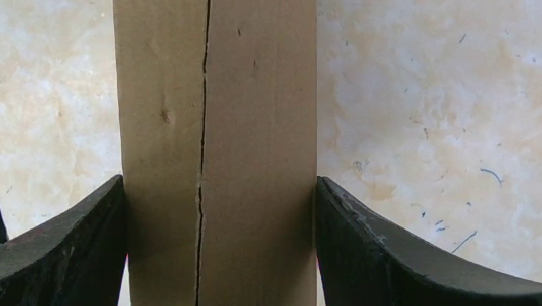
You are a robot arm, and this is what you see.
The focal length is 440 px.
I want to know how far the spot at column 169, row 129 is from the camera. 11.8 cm
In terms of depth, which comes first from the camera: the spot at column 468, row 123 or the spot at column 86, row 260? the spot at column 86, row 260
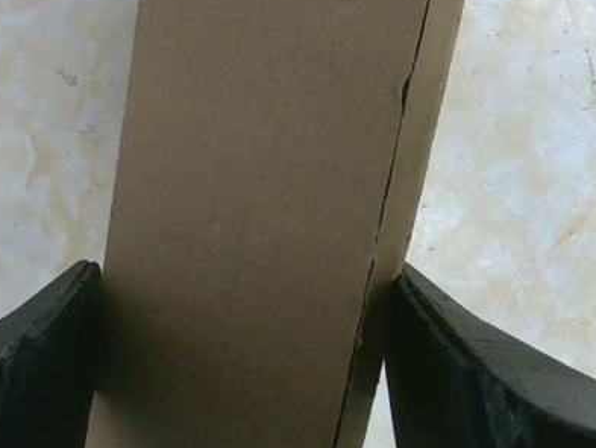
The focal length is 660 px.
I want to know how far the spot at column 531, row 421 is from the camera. 7.4 cm
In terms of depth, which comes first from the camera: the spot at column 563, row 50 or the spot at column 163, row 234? the spot at column 163, row 234
